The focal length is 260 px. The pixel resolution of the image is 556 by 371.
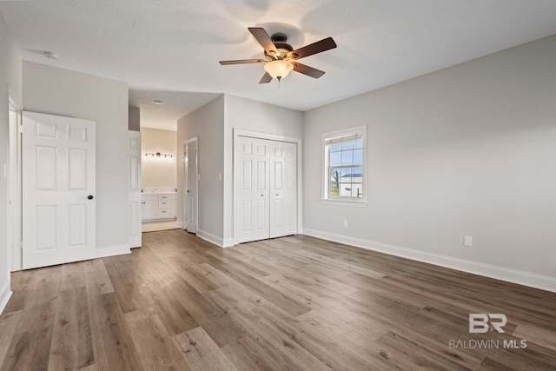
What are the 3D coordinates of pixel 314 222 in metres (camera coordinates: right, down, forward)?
(0.79, 0.82, 5.70)

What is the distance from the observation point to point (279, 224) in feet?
18.4

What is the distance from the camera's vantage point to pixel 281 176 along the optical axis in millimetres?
5633

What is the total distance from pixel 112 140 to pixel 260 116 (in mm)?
2616

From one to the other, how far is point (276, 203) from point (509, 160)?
3778mm

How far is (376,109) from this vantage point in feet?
14.8

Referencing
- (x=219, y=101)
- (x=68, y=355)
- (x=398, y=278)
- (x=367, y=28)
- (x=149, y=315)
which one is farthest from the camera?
(x=219, y=101)

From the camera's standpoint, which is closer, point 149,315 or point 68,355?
point 68,355

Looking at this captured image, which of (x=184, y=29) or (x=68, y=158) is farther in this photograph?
(x=68, y=158)

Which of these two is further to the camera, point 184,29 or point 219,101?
point 219,101

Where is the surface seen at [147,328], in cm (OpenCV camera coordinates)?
(-105, 115, 209)

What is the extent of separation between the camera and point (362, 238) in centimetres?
471

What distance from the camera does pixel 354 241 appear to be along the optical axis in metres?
4.82

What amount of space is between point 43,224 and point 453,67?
6.00 m

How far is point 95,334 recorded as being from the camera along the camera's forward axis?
2012 millimetres

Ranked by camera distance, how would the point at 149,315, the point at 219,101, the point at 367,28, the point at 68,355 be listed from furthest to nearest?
1. the point at 219,101
2. the point at 367,28
3. the point at 149,315
4. the point at 68,355

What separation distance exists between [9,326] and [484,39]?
5343mm

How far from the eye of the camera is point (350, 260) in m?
3.96

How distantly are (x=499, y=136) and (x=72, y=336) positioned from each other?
480 centimetres

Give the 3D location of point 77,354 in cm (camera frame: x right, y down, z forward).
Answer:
(-138, 116, 179)

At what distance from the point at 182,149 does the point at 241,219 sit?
2760 millimetres

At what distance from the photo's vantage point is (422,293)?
9.21 ft

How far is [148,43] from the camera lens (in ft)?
9.95
